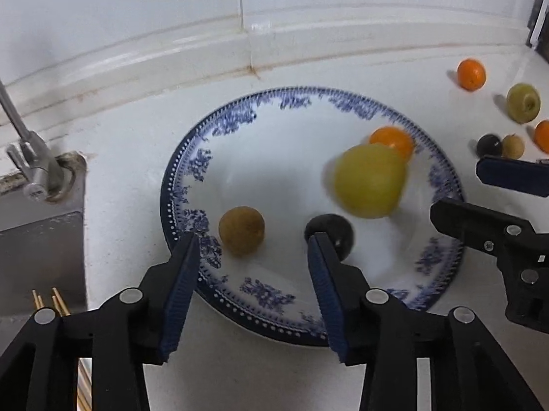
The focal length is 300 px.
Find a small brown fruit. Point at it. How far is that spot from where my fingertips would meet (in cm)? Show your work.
Where the fingertips would meet: at (252, 241), depth ≈ 13.1 cm
Small brown fruit: at (241, 230), depth ≈ 16.7 cm
Ahead = object depth - fingertip depth = 16.7 - 13.1 = 3.6 cm
Right of the fingertips ≈ -0.7 cm
Down from the fingertips ≈ 0.3 cm
Straight-line distance = sqrt(ahead^2 + right^2 + down^2) = sqrt(3.6^2 + (-0.7)^2 + 0.3^2) = 3.7 cm
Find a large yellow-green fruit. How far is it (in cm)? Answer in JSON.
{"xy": [370, 181], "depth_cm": 16.1}
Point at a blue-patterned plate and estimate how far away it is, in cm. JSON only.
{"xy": [444, 271], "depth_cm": 15.0}
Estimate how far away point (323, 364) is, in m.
0.133
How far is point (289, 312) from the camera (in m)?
0.145
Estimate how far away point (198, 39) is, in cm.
28.6
